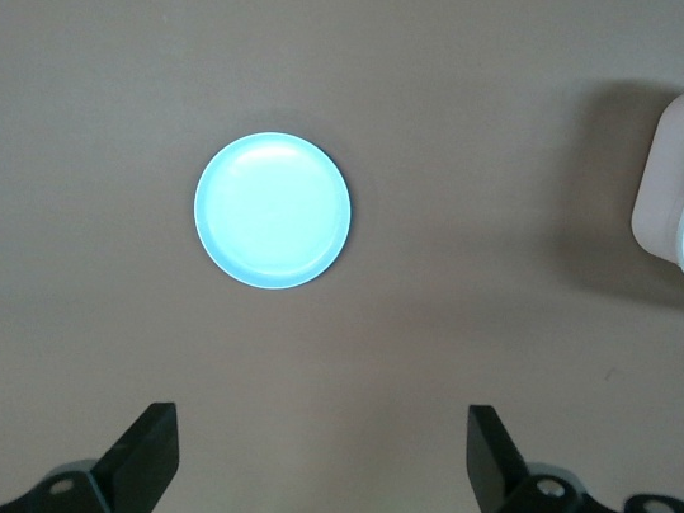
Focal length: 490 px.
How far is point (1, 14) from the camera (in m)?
0.566
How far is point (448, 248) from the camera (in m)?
0.604
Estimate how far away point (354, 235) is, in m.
0.603
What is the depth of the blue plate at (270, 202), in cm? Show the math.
Real size ≈ 18.6 cm
Edges: (272, 132), (272, 288)
Apparent size = 288 − 132 = 156 px
Depth = focal length × real size ÷ apparent size = 490 × 18.6 ÷ 156 = 58.4 cm
